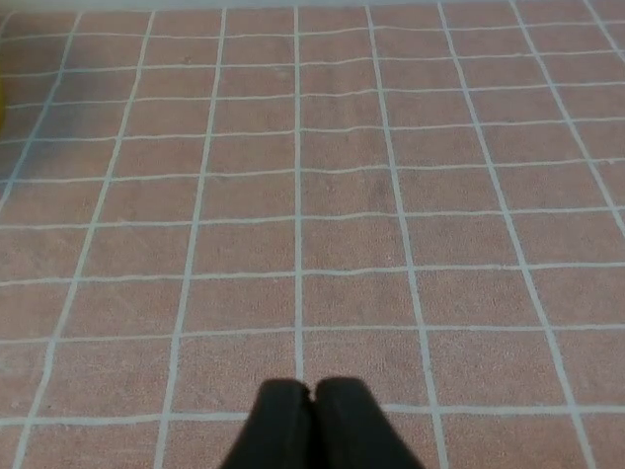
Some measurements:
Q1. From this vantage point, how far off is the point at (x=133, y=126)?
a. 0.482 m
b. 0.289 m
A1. a. 0.482 m

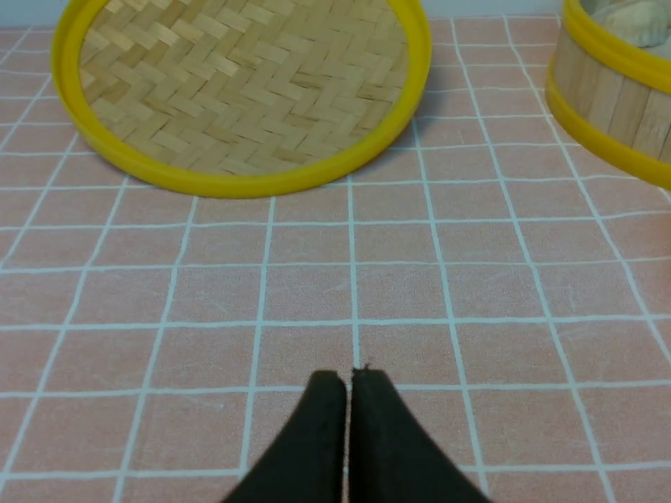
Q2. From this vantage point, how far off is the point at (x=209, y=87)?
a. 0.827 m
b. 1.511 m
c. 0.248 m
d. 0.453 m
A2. d. 0.453 m

